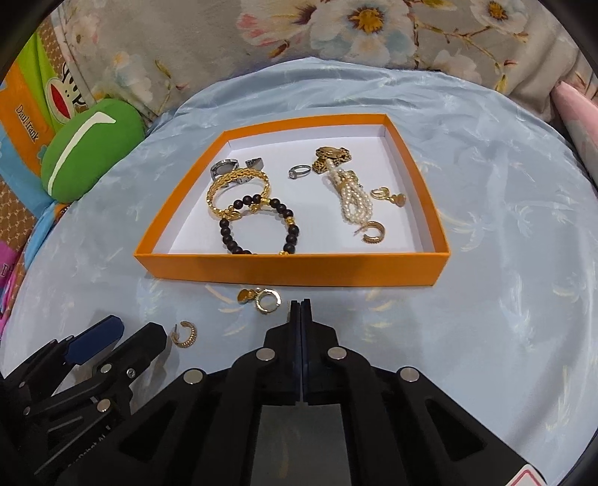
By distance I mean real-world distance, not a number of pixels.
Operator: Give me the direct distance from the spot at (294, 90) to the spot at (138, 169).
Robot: 32.7 cm.
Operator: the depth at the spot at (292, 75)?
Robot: 33.6 cm.
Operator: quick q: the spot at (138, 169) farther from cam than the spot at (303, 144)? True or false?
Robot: True.
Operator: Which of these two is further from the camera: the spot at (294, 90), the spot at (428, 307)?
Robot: The spot at (294, 90).
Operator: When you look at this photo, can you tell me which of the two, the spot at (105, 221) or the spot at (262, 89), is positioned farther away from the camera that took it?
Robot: The spot at (262, 89).
